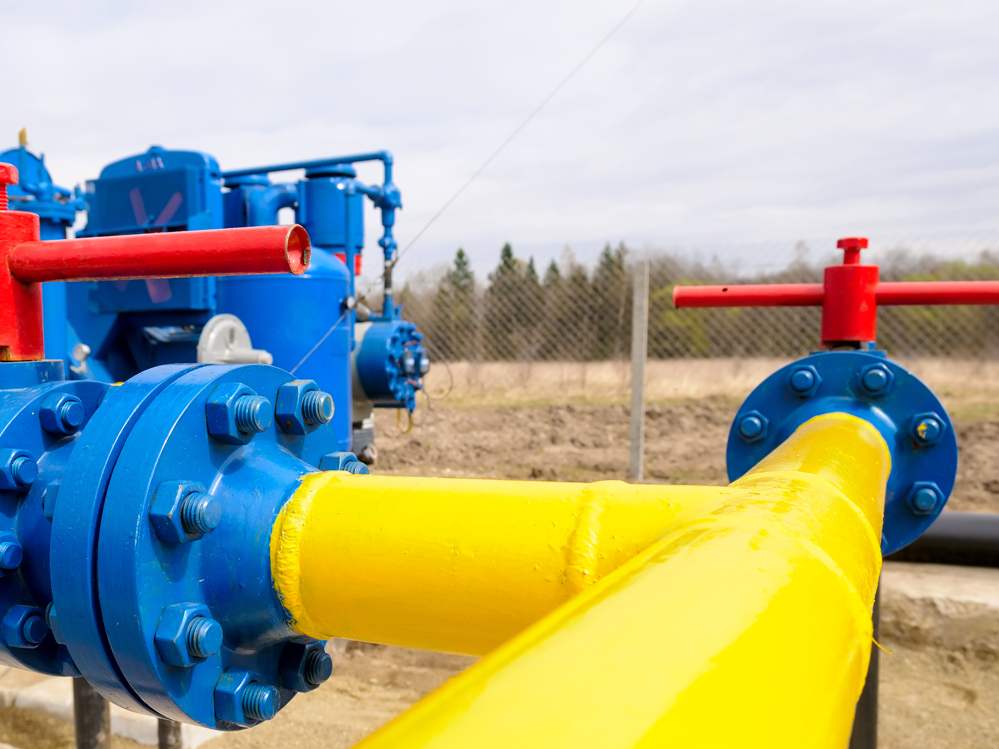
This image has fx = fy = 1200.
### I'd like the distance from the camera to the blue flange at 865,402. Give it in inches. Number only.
52.6

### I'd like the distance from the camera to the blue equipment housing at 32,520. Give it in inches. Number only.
33.8

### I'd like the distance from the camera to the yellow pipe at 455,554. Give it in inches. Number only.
30.6

